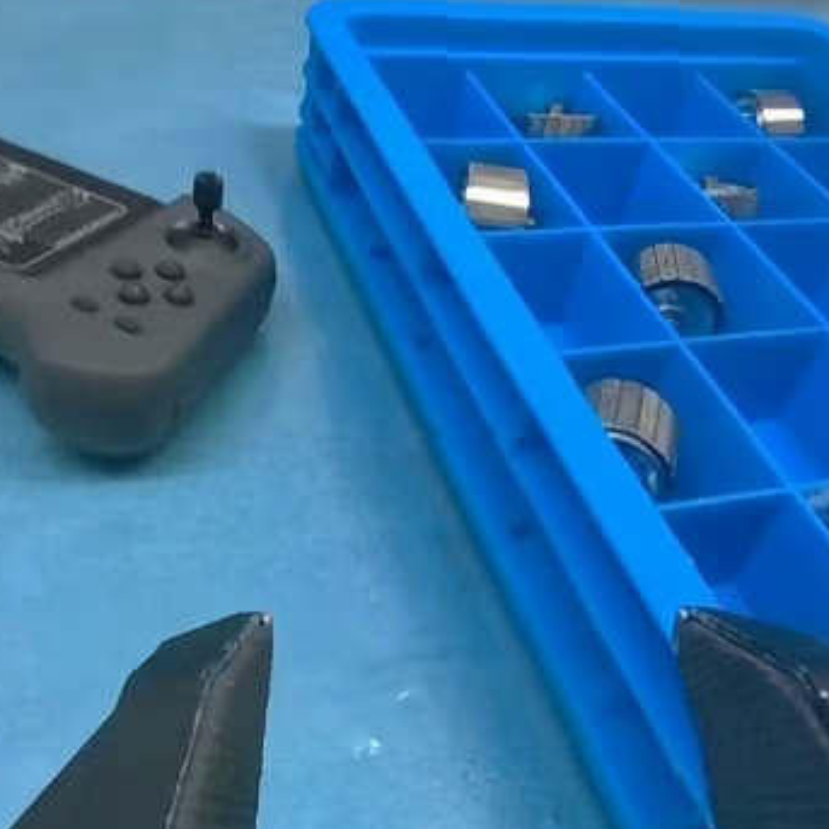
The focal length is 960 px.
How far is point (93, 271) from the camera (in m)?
0.243
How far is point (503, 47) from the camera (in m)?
0.349
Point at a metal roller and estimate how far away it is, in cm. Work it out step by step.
Location: (641, 421)
Edge pixels: (609, 377), (674, 471)
Apparent span = sqrt((674 - 609)^2 + (471 - 377)^2) = 114 px
Real span ≈ 2.9 cm
Distance = focal length * real span / apparent span = 960 * 2.9 / 114 = 24.4 cm
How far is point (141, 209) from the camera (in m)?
0.276
